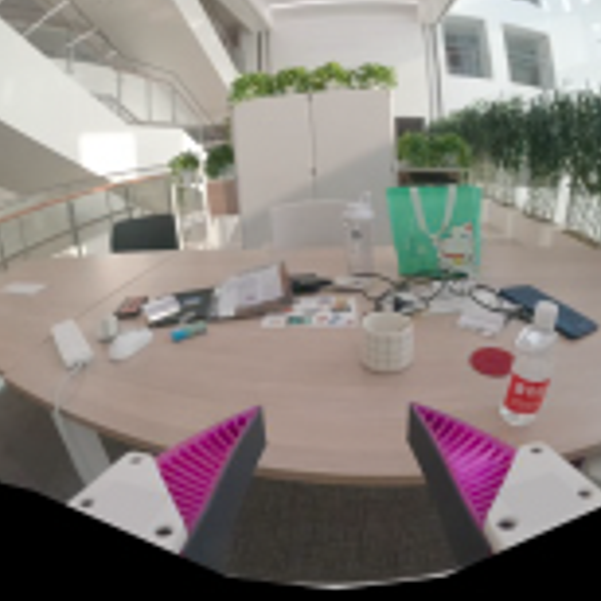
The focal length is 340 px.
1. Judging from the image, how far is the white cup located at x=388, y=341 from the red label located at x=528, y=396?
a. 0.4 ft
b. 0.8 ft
b.
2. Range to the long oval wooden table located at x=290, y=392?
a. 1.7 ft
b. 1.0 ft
a.
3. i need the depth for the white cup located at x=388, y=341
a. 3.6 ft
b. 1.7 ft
b.
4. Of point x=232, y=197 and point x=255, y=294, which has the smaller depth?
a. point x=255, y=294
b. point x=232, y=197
a.
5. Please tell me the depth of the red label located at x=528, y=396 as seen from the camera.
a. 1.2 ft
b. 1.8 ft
a.
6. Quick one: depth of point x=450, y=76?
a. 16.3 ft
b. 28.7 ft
a.
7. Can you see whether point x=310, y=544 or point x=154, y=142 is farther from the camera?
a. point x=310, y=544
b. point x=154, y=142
b.
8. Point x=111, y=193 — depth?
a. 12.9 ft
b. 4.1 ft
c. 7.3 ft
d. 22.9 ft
a.
